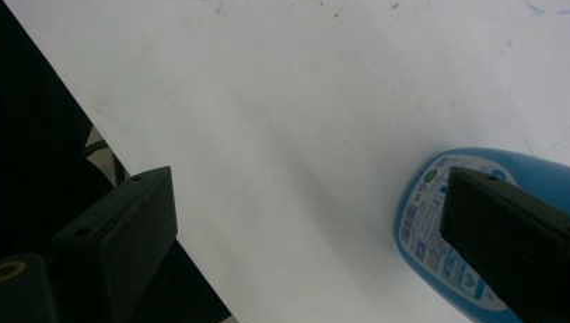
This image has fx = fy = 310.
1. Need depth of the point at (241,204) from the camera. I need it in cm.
22.3 cm.
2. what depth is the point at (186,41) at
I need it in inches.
8.4 in.
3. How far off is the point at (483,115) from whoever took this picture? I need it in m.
0.218 m.
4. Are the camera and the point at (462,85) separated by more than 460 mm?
No.
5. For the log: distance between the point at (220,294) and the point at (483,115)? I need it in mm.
233 mm.
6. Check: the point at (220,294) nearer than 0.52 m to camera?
Yes.
